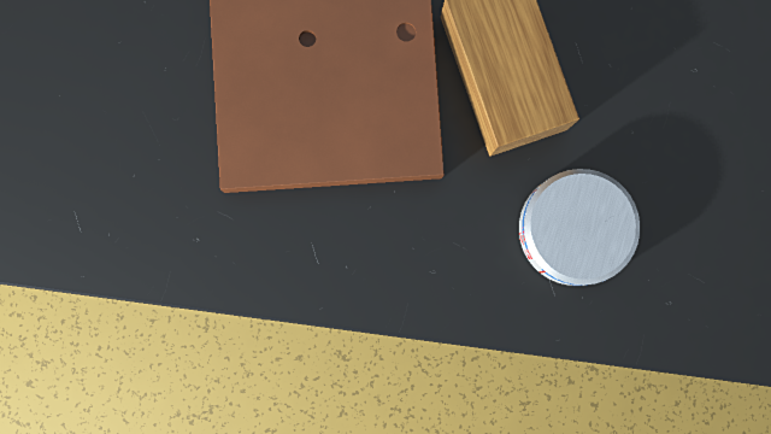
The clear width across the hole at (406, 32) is 1.4 centimeters.
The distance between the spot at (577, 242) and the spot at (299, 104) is 22.8 centimeters.
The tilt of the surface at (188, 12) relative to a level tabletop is 0°.
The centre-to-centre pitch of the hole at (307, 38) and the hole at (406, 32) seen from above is 7.4 centimeters.
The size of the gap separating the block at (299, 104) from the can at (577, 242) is 6.5 centimeters.
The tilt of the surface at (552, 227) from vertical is 90°.
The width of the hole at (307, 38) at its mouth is 1.3 centimeters.
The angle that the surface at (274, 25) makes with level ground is 0°.
